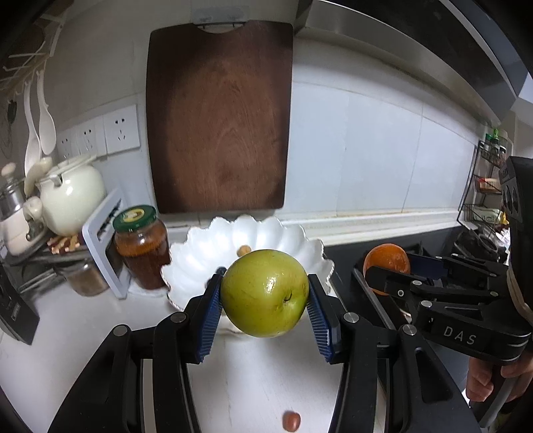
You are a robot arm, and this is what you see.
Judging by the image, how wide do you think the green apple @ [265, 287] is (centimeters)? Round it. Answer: I'd estimate 4 cm.
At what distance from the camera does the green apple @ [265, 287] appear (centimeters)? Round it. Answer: 9 cm, roughly.
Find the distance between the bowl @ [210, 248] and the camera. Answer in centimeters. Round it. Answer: That's 41 cm.
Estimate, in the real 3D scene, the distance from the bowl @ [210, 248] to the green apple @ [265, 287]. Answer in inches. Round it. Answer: Best guess: 13 in.
